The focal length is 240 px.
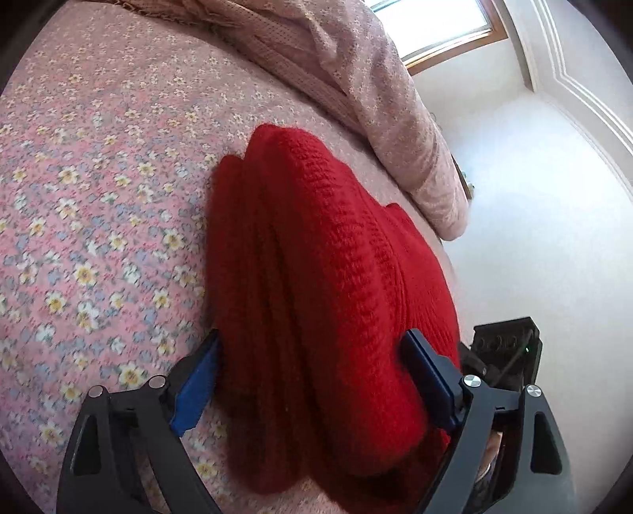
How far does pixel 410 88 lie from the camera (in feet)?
1.12

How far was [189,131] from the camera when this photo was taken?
0.455ft

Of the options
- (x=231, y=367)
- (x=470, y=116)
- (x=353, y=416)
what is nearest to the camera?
(x=353, y=416)

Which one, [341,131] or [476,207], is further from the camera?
[476,207]

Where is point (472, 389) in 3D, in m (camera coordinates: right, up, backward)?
(0.054, -0.043, -0.064)

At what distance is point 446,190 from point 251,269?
72.8 cm

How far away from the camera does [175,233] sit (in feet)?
0.36

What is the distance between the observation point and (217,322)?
0.340 feet

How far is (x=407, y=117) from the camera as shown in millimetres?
375

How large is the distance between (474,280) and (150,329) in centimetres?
199.0

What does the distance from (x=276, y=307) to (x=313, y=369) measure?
0.094 ft

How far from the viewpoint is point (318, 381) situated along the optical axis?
84mm

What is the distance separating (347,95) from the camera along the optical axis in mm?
315

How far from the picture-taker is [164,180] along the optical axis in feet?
0.37

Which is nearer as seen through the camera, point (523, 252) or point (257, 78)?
point (257, 78)

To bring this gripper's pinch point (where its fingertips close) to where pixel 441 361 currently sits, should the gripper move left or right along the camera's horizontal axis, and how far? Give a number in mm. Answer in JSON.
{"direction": "right", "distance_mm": 50}

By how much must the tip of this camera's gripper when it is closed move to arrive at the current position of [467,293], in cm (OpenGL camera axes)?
(115.4, -17.8, -148.0)

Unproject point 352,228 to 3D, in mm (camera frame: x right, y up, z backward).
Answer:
(13, 14, -91)

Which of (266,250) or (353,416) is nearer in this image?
(353,416)

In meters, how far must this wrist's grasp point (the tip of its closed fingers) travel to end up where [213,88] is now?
0.23

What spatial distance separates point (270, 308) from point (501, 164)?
2528 millimetres

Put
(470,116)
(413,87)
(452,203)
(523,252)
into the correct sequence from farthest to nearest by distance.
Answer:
(470,116) → (523,252) → (452,203) → (413,87)

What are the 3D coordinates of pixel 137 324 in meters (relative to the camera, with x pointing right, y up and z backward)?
(-0.074, -0.024, -0.079)

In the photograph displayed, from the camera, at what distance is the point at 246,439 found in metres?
0.09

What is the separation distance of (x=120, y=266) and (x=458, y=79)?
10.096ft

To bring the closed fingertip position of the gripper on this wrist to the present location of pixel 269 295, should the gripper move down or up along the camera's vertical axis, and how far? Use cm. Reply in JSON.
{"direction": "up", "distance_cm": 2.2}

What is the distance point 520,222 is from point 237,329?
2169mm
